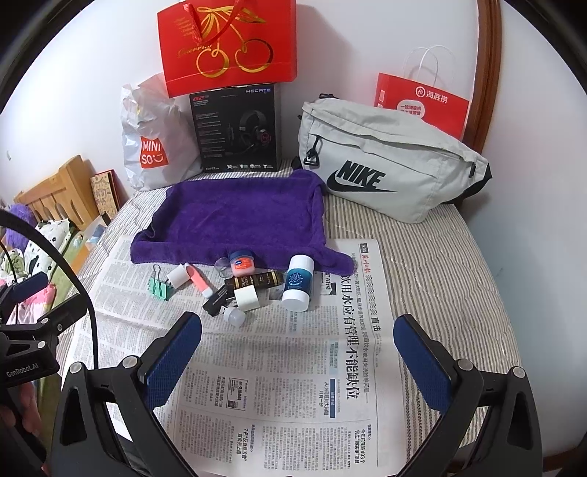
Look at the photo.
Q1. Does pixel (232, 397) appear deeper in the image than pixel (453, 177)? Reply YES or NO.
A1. NO

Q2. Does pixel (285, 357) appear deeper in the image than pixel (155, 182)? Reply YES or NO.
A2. NO

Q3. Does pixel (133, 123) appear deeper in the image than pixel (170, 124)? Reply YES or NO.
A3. NO

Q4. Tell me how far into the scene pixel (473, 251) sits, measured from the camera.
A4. Approximately 37.9 cm.

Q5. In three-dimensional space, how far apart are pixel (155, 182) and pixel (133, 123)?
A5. Approximately 18.9 cm.

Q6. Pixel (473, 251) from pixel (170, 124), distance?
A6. The distance is about 73.9 cm.

